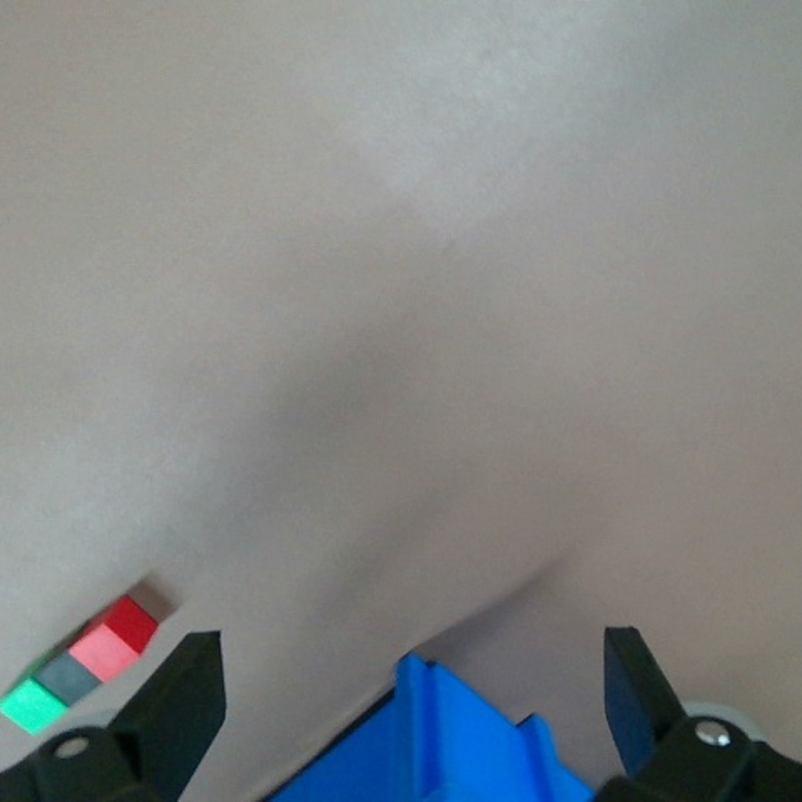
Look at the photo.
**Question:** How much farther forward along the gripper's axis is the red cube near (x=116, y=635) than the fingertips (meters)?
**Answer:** 0.26 m

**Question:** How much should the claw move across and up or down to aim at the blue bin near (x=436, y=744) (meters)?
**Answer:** Right 0.00 m, then down 0.19 m

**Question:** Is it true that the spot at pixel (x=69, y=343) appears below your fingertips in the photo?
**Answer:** No

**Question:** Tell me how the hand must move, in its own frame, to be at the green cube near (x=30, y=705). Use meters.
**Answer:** Left 0.28 m, then down 0.18 m, then forward 0.26 m

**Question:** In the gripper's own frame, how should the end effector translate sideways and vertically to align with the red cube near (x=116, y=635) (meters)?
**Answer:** Left 0.22 m, then down 0.13 m

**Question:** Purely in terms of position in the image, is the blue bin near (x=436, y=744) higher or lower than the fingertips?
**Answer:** Lower

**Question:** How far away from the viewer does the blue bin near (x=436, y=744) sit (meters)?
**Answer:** 0.41 m

